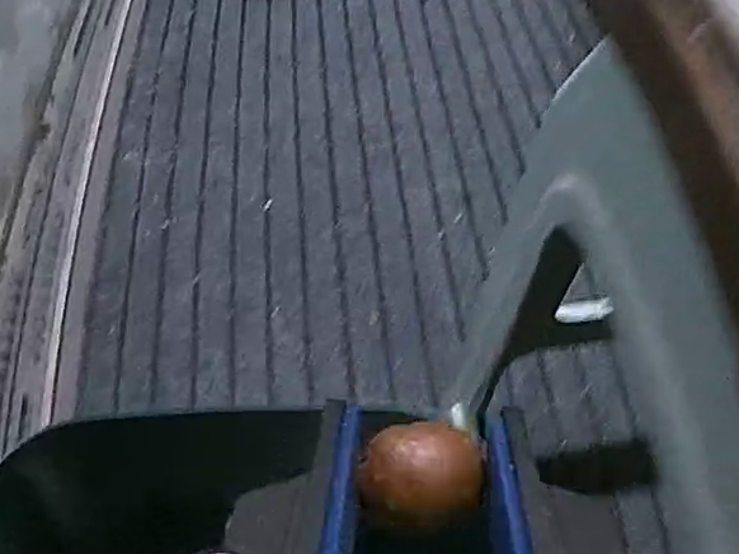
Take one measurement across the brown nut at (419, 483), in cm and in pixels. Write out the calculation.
Actual span ≈ 1.7 cm
Opposite edges: (419, 422), (419, 530)
Span in pixels = 530 - 422 = 108 px
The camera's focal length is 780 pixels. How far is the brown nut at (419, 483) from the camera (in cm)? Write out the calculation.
Depth = focal length · actual span / span in pixels = 780 · 1.7 / 108 = 12.3 cm
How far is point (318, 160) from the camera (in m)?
0.793
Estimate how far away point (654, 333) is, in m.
0.218
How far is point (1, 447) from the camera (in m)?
0.472
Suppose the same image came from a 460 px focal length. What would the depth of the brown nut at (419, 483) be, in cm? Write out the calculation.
Depth = focal length · actual span / span in pixels = 460 · 1.7 / 108 = 7.2 cm
